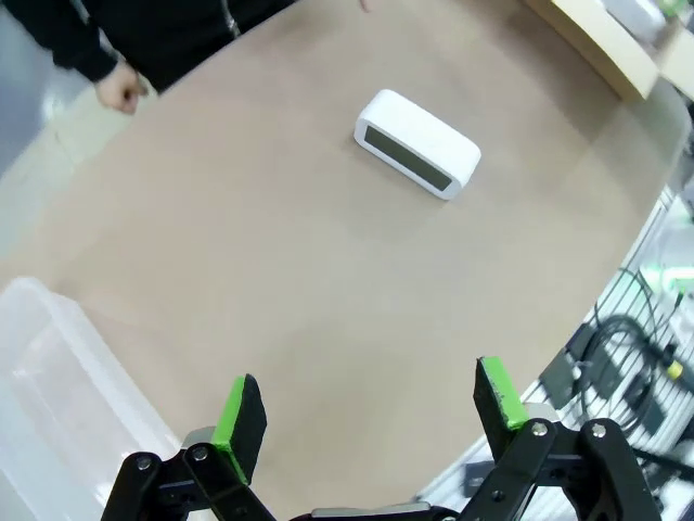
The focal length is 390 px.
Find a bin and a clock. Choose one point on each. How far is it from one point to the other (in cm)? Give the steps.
Bin: pixel (54, 402), depth: about 38.9 cm
Clock: pixel (418, 145), depth: about 38.8 cm
Difference across the image: about 54.5 cm
Depth difference = 38.9 - 38.8 = 0.1 cm
Straight-line distance = sqrt(difference across the image^2 + depth difference^2) = sqrt(54.5^2 + 0.1^2) = 54.5 cm
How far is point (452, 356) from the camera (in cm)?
43.5
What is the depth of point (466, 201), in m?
0.46
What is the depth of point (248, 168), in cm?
44.5
